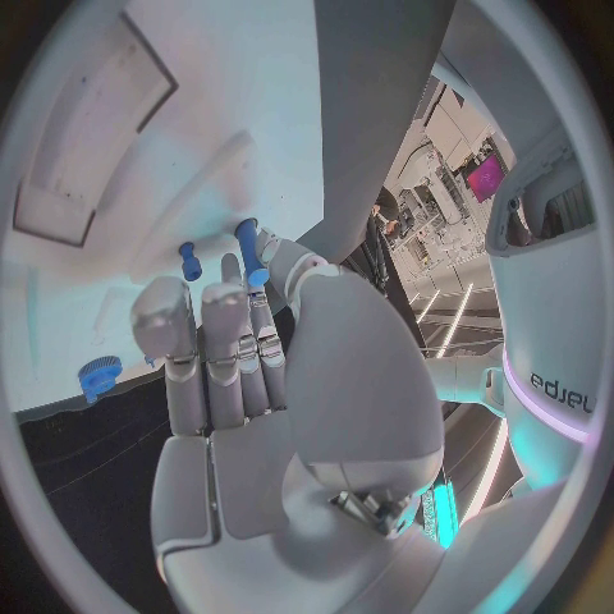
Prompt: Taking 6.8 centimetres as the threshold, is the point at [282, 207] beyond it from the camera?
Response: yes

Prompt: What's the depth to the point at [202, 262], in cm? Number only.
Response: 13.4

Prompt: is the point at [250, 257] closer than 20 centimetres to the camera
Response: yes

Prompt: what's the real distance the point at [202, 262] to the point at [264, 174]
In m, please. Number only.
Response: 0.078

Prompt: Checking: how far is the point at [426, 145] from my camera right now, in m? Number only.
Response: 1.439

